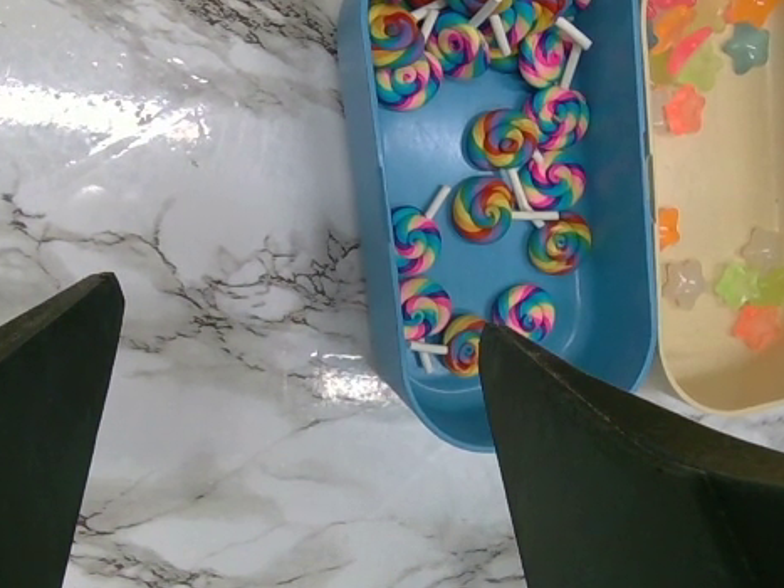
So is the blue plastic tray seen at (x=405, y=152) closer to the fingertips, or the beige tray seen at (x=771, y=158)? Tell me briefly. The nearer one: the blue plastic tray.
